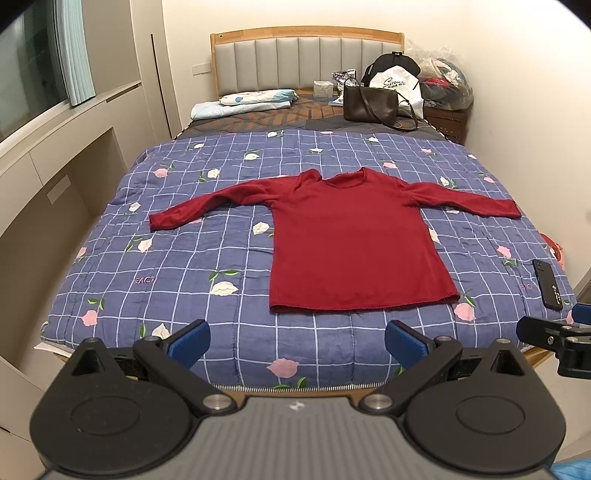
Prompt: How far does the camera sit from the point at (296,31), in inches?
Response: The depth is 62.4 inches.

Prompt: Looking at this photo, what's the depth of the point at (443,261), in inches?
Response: About 23.2 inches from the camera.

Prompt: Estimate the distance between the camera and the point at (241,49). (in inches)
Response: Around 63.9 inches.

